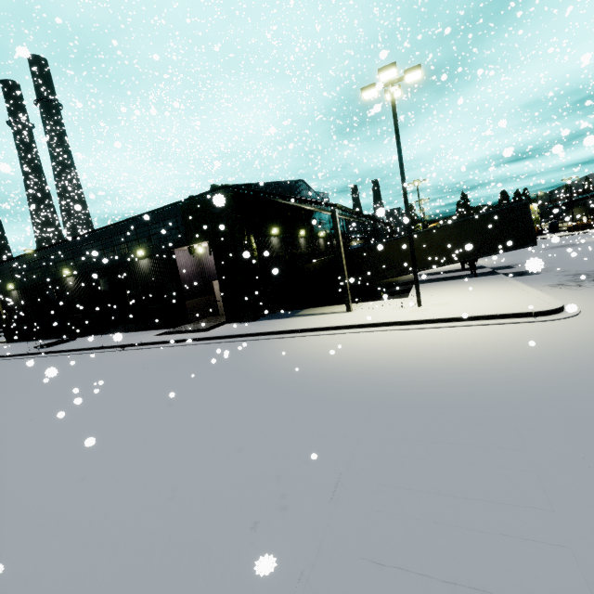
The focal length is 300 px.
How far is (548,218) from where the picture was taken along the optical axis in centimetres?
7994

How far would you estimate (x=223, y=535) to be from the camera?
3627 mm

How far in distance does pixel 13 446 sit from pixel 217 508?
21.1ft

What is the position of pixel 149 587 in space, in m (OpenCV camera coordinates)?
(-1.55, 3.06, 3.12)

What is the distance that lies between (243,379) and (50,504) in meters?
4.87

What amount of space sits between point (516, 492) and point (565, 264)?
23834 millimetres

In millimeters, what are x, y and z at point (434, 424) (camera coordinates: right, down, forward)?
(2355, 2180, 5074)

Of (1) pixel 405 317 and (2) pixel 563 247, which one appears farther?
(2) pixel 563 247

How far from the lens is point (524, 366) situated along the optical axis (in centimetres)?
666

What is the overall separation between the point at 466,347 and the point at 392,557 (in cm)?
666

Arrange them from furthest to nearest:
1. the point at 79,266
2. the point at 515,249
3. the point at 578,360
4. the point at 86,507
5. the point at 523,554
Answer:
the point at 79,266 → the point at 515,249 → the point at 578,360 → the point at 86,507 → the point at 523,554

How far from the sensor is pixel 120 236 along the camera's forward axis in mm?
21375

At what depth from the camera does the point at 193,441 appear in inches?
232

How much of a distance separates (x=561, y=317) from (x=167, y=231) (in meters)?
20.2

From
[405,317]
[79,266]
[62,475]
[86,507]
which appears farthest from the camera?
[79,266]

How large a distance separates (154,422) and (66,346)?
61.2 feet

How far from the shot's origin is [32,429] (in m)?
7.92

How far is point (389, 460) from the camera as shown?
4.40m

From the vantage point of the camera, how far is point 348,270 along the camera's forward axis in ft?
75.9

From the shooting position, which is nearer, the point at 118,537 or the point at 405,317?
the point at 118,537

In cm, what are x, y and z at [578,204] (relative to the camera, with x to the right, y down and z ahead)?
(6390, -2095, 6738)

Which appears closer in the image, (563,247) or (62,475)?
(62,475)

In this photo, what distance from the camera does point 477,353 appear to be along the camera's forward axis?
7.84 meters
